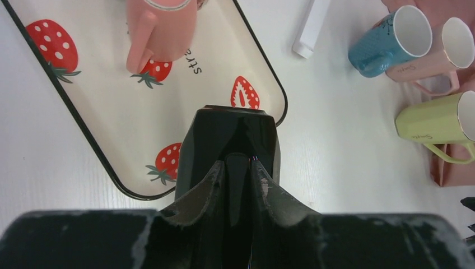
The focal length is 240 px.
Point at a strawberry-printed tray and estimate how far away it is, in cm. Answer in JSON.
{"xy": [133, 110], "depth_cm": 30.8}
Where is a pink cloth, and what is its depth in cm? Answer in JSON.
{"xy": [437, 16], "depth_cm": 49.0}
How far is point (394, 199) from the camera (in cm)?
45.3
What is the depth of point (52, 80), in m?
0.271
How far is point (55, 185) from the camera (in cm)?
27.4
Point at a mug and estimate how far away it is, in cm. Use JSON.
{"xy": [396, 42], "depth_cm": 34.7}
